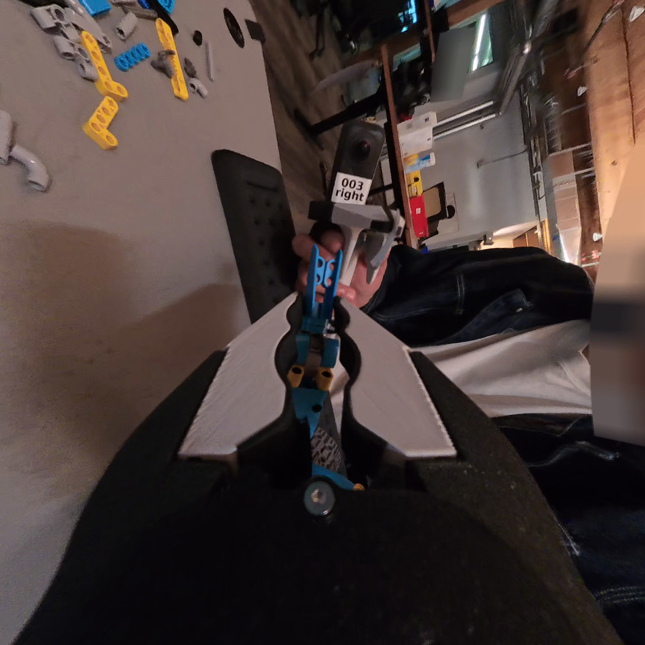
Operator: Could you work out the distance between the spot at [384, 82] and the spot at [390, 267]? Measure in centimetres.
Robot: 206.7 centimetres
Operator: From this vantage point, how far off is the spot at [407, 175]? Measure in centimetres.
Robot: 220.7 centimetres
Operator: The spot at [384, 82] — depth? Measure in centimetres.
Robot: 184.3 centimetres
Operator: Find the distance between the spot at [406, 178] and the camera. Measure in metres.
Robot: 2.209 metres
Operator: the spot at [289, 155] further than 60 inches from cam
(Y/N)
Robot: Y
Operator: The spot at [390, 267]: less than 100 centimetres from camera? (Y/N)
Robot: Y
